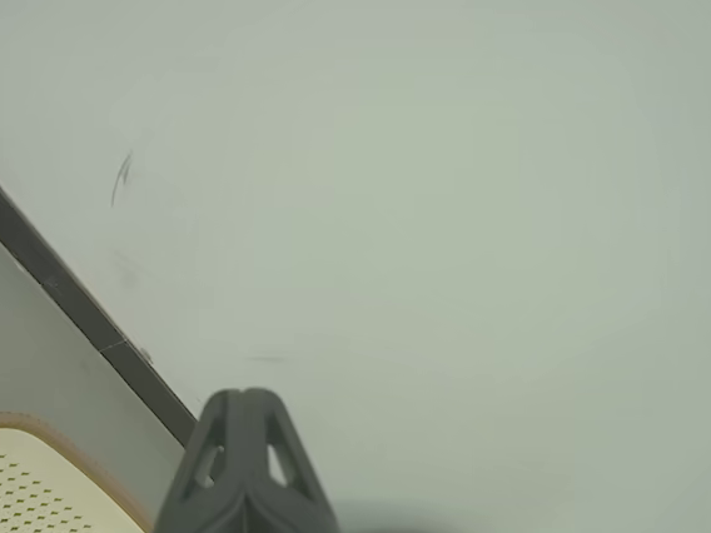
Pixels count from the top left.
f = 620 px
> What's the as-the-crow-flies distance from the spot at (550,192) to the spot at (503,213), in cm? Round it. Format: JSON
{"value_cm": 4}
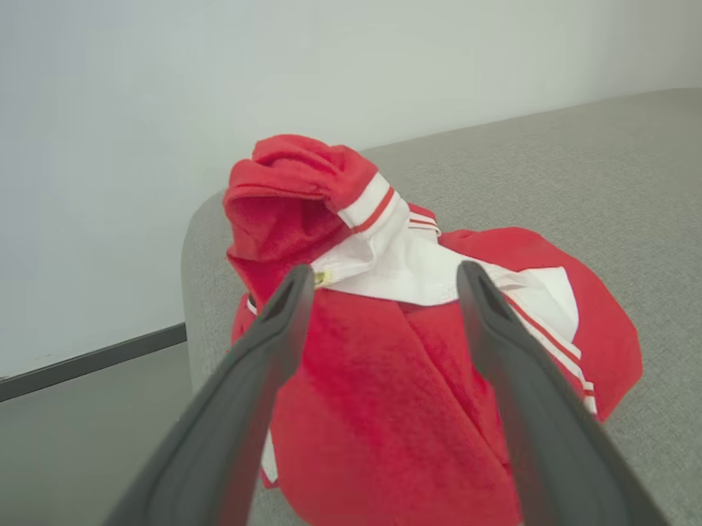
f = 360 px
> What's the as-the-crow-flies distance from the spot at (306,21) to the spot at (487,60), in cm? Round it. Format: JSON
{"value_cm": 28}
